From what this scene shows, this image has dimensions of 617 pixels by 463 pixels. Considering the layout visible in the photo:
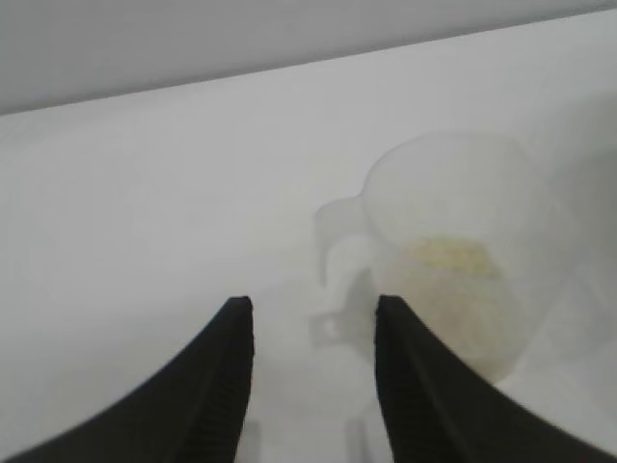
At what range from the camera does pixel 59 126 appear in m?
0.385

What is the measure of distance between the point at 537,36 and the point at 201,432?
1.526 feet

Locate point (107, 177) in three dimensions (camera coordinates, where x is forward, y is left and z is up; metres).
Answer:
(0.335, 0.139, 0.028)

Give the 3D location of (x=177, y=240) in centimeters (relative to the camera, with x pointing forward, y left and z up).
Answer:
(28.6, 7.8, -1.3)

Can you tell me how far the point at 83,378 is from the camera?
0.224 meters

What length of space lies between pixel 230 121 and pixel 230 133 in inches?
0.67

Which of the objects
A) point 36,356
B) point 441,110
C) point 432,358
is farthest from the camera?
point 441,110

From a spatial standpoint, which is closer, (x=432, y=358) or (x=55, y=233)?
(x=432, y=358)

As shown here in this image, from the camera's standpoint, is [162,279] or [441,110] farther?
[441,110]

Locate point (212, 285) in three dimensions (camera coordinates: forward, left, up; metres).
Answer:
(0.258, 0.053, -0.035)

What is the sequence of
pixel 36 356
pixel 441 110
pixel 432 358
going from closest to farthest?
pixel 432 358 < pixel 36 356 < pixel 441 110

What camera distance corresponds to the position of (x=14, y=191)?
331 millimetres

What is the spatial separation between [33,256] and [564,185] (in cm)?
30.9

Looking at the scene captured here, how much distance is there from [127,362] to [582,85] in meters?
0.362

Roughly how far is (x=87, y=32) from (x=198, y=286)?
0.236m

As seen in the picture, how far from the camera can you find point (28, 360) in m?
0.235

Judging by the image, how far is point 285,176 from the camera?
321mm

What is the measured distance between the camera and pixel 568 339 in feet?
0.725

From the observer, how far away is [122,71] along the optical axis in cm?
40.2

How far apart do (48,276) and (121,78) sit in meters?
0.197

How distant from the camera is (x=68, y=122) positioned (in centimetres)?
38.9

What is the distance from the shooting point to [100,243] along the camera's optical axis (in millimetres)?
289

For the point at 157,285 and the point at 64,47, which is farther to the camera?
the point at 64,47
